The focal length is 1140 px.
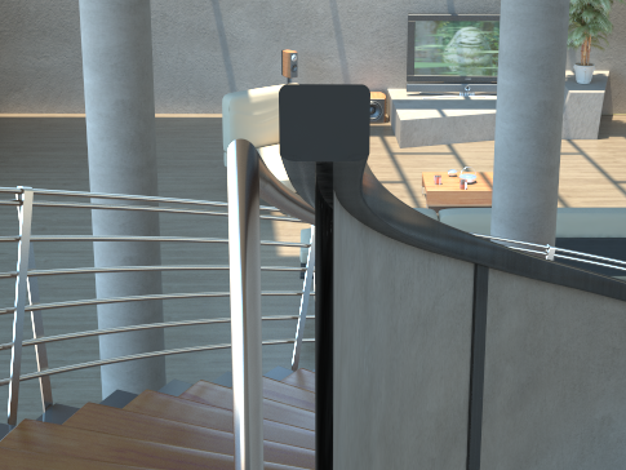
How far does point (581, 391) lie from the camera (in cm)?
472

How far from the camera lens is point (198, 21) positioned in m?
14.6

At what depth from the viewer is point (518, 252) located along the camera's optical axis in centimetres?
385

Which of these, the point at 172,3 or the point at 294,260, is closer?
the point at 294,260

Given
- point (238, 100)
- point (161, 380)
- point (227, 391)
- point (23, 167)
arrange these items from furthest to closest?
point (23, 167)
point (238, 100)
point (161, 380)
point (227, 391)

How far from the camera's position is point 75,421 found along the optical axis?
12.5ft

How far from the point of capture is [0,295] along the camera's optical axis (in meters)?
9.71

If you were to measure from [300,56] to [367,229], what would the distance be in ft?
41.3

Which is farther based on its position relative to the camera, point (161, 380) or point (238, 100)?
point (238, 100)

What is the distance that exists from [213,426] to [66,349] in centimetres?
500

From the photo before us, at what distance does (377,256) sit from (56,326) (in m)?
6.95

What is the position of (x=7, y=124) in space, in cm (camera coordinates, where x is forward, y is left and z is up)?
(1461, 385, 140)

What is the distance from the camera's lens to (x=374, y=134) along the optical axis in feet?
46.4

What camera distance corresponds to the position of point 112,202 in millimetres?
6496

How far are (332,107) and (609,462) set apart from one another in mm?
4170

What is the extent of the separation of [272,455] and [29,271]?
0.96 metres

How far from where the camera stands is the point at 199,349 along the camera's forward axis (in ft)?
15.5

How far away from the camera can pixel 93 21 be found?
614 cm

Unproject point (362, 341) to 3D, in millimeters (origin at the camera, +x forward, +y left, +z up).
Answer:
(2435, -104, -222)

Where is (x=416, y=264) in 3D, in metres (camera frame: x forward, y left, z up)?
(3.04, -0.27, -0.08)

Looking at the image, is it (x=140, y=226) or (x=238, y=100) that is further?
(x=238, y=100)

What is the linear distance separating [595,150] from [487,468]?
998cm

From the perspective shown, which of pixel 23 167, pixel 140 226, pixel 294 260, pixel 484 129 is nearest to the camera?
pixel 140 226
